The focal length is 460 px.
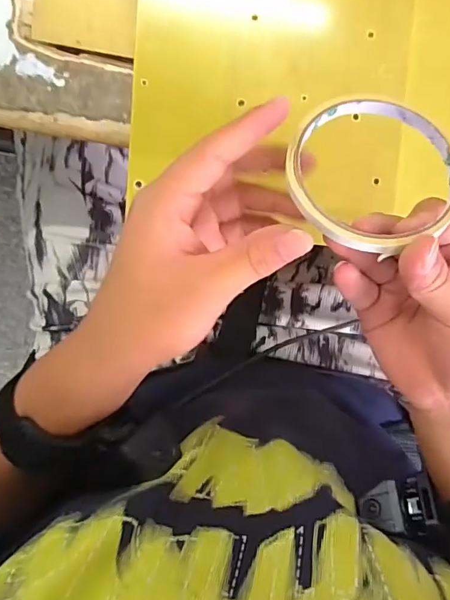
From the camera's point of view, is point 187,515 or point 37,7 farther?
point 37,7

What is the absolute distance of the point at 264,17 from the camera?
0.979 ft

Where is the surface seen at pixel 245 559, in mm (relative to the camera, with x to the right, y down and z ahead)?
(13, 132, 247)

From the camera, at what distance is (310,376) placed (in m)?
0.429

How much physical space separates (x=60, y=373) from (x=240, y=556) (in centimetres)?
13.1

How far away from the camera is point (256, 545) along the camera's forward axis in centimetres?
25.5

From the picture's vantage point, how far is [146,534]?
24.9cm

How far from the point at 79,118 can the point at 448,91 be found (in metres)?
0.261

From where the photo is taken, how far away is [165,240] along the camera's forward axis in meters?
0.209

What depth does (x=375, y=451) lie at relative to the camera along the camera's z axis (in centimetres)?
41.1

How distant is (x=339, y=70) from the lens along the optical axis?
11.91 inches

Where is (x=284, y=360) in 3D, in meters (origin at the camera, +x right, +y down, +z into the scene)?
(0.058, 0.055, 0.426)

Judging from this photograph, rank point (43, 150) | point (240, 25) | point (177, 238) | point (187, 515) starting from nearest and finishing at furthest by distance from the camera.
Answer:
1. point (177, 238)
2. point (187, 515)
3. point (240, 25)
4. point (43, 150)

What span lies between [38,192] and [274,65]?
10.67 inches

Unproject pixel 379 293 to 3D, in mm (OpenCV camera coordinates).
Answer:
(88, -4, 249)

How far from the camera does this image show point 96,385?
24.9 cm

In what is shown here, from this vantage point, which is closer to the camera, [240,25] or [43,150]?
[240,25]

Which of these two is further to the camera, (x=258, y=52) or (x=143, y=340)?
(x=258, y=52)

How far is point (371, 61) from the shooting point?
301 mm

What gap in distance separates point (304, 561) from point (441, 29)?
0.346 meters

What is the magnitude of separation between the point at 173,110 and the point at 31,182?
0.217 m

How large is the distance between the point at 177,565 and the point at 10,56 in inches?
12.55

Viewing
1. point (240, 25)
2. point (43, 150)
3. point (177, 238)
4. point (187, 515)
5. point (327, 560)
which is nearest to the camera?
point (177, 238)
